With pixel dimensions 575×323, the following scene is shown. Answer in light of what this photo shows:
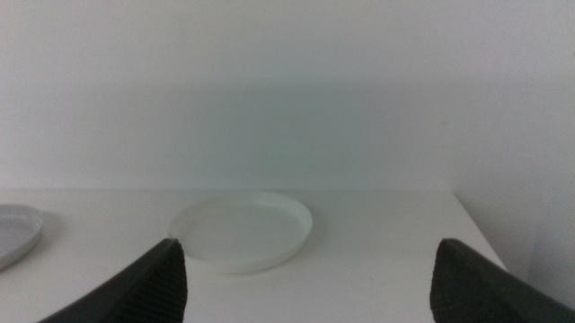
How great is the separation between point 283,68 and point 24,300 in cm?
42.6

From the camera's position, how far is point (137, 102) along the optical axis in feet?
2.079

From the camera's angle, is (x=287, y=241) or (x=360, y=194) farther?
(x=360, y=194)

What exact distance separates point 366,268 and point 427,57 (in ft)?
1.033

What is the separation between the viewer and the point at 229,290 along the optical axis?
0.435 meters

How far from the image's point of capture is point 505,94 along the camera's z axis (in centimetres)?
59.3

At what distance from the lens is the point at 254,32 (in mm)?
587

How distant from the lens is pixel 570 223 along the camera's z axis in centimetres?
60.1

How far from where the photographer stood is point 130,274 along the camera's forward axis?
0.302 ft

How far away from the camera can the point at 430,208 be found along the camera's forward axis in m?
0.608

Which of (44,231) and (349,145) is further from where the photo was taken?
(349,145)

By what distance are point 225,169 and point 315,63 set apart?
0.223 meters

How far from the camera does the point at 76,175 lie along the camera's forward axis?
68.6 centimetres

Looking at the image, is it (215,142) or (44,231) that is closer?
(44,231)

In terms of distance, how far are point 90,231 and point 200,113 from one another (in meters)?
0.229

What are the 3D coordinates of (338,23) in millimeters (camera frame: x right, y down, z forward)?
(71, -194, 576)

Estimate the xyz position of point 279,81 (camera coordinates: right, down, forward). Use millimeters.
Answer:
(-12, -119, 609)

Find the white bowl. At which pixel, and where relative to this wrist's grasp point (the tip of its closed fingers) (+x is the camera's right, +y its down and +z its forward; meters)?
(243, 228), offset (-0.068, 0.061, 0.437)
